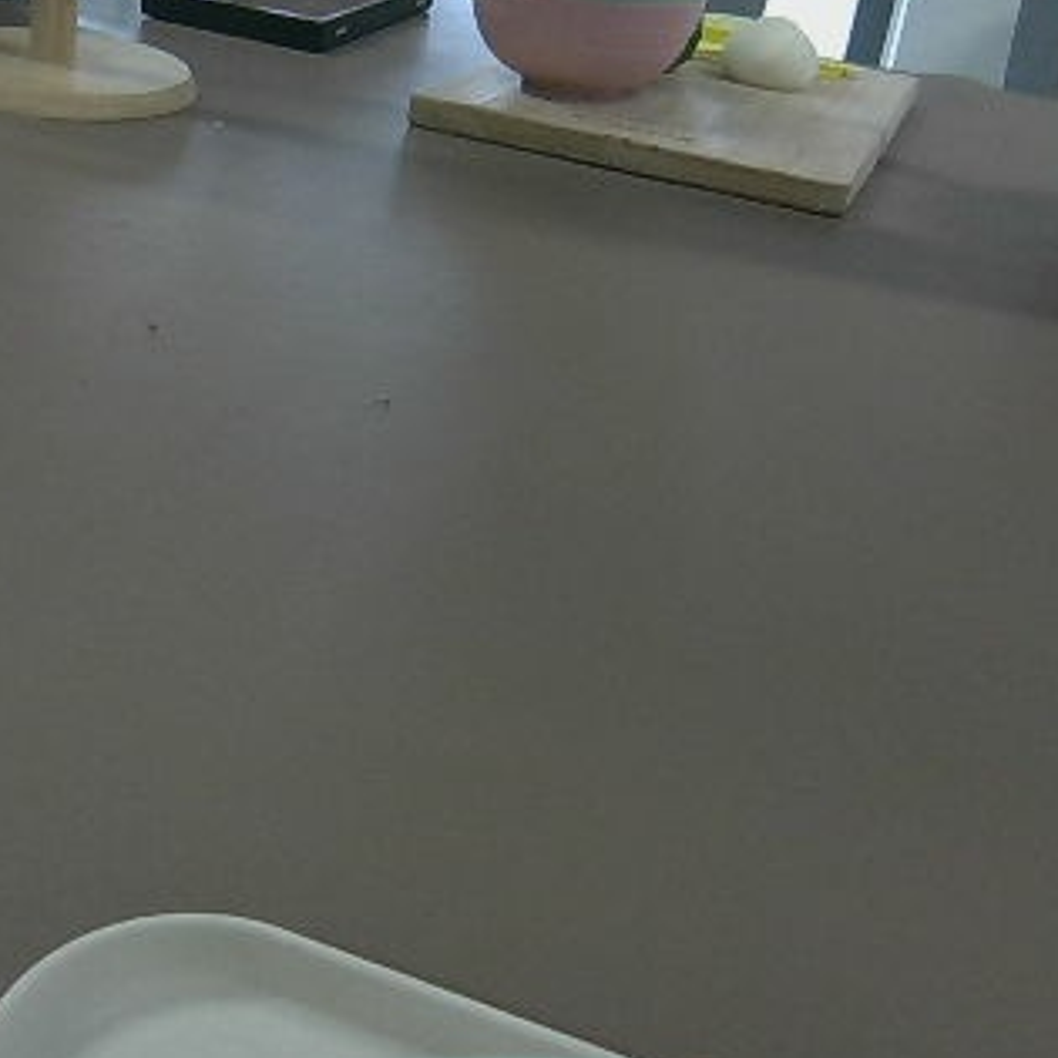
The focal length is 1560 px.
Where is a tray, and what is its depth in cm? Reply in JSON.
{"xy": [297, 1], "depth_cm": 101.2}
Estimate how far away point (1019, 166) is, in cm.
90.2
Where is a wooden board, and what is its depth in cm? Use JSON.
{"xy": [804, 152], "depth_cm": 81.3}
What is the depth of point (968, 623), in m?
0.427
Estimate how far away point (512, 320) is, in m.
0.591
